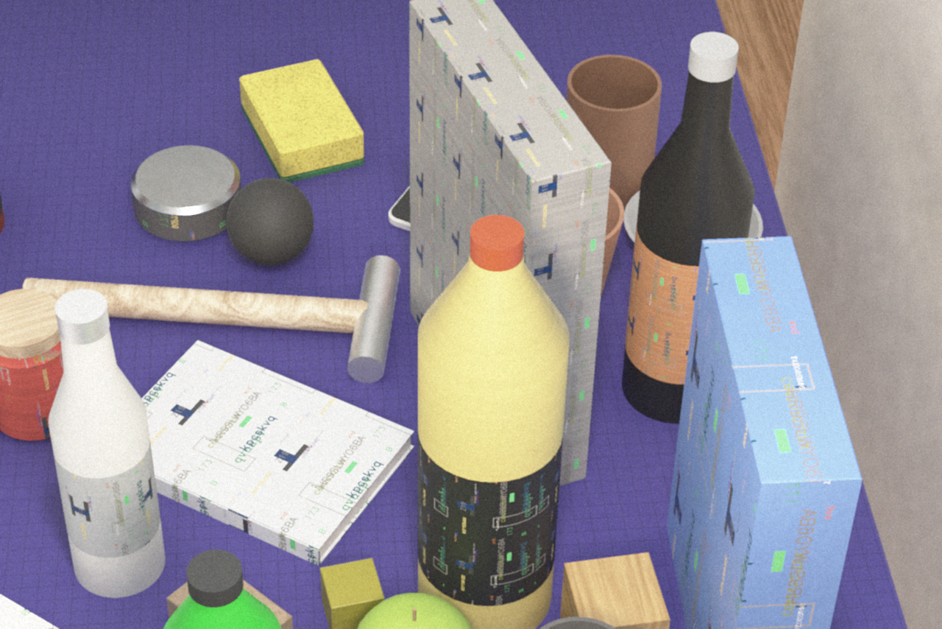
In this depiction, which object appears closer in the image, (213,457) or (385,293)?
(213,457)

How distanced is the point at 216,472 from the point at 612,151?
41.4cm

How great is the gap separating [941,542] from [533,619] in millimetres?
476

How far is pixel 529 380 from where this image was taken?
1162 mm

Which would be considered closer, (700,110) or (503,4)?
(700,110)

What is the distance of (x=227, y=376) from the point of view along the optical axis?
57.85 inches

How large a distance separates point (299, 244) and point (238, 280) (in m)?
0.058

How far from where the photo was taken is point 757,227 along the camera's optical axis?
159.1 cm

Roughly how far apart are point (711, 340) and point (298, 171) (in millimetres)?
544

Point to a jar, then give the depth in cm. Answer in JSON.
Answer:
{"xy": [29, 362], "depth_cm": 138.7}

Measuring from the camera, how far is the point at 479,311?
3.768 feet

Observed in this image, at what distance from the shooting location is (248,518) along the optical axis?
54.02 inches

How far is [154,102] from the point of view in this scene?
5.675ft

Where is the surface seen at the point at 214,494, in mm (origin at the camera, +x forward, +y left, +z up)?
(1386, 173, -121)

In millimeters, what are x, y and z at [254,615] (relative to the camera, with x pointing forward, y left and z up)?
(1127, 119, -165)

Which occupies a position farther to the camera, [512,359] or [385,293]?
[385,293]

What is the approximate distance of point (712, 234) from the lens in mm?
1345

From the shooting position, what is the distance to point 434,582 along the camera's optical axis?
1.297 m
